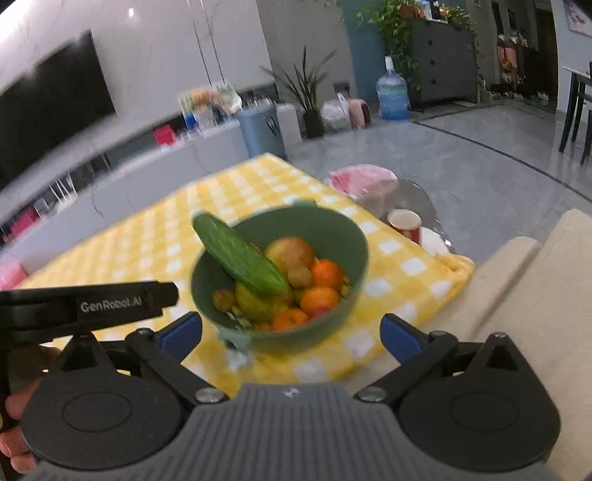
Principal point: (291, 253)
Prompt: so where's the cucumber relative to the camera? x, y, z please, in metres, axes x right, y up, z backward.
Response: (-0.053, -0.012, -0.285)

